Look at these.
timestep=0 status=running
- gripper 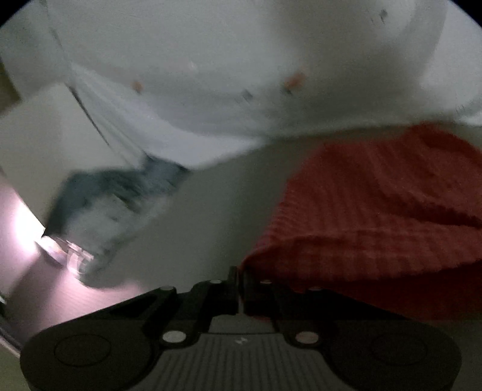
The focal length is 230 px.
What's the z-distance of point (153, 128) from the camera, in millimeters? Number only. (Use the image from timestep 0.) 666
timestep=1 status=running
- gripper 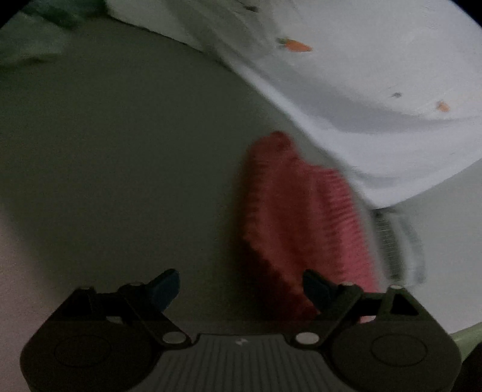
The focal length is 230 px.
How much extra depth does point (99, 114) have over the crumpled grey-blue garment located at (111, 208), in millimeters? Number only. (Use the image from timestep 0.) 148
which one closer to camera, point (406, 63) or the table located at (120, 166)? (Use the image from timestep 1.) table located at (120, 166)
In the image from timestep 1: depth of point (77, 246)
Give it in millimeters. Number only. 138
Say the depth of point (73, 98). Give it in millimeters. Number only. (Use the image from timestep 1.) 167
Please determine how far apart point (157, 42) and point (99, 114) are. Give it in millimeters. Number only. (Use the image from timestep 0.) 356
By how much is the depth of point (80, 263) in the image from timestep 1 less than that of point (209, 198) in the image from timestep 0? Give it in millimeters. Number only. 344
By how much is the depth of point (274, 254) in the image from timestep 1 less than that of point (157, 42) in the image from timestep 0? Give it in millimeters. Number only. 215
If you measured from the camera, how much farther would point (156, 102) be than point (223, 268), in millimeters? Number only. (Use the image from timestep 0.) 295
